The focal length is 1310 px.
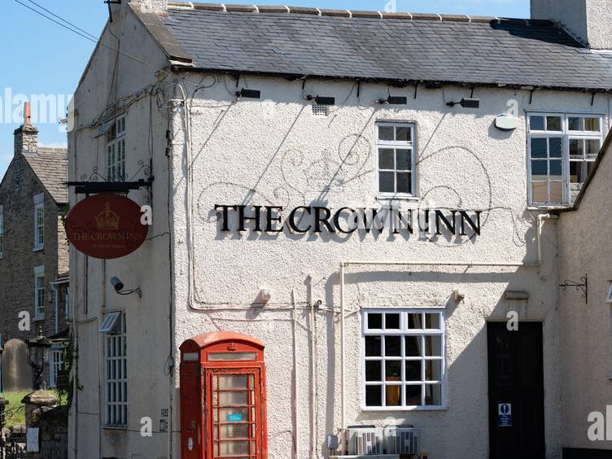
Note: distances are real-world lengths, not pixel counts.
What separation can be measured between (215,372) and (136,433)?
122 inches

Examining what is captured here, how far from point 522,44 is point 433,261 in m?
4.77

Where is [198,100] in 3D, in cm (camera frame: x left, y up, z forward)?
(156, 189, 1935)

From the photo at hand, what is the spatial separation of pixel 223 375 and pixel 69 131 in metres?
7.98

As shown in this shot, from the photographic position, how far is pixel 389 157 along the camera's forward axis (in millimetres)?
20296

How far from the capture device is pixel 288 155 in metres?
19.7

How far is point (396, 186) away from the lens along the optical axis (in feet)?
66.6

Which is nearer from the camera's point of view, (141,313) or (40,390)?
(141,313)

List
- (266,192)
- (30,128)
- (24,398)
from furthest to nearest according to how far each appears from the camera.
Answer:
1. (30,128)
2. (24,398)
3. (266,192)

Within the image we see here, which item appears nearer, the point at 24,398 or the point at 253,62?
the point at 253,62

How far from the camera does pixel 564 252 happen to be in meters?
20.6

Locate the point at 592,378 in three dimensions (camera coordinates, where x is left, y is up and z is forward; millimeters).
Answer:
(-4332, -2251, 19596)

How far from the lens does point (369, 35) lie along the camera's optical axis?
2198 cm

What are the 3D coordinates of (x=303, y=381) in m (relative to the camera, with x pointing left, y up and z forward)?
(0.04, -2.23, 19.27)

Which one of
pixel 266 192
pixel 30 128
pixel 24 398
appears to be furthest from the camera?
pixel 30 128

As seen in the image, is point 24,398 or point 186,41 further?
point 24,398

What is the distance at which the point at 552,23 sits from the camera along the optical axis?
23847mm

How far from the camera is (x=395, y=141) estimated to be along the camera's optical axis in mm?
20263

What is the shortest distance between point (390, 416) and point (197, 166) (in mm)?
4709

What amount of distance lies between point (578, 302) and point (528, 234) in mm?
1355

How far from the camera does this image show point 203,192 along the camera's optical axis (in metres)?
19.3

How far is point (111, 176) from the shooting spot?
22.2m

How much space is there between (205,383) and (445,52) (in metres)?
7.39
